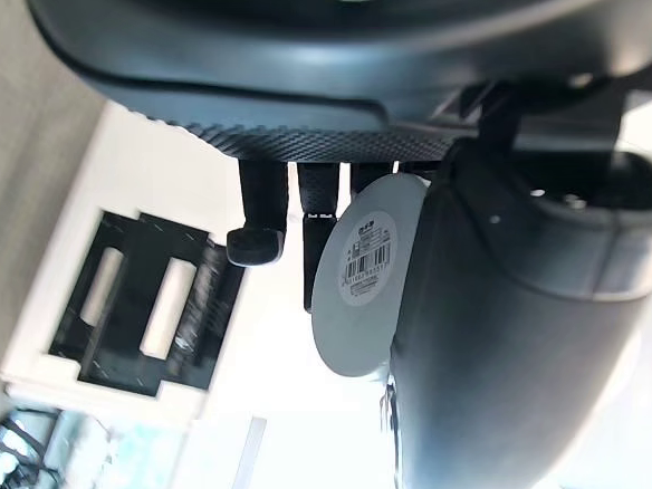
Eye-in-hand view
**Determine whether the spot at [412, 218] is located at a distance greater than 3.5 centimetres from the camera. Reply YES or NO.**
YES

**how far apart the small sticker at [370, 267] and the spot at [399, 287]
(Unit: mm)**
16 millimetres

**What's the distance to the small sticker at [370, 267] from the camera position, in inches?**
3.8 inches

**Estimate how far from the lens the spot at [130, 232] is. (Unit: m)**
1.097 metres

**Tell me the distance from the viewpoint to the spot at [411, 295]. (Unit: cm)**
6.3 centimetres

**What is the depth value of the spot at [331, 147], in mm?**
88 millimetres

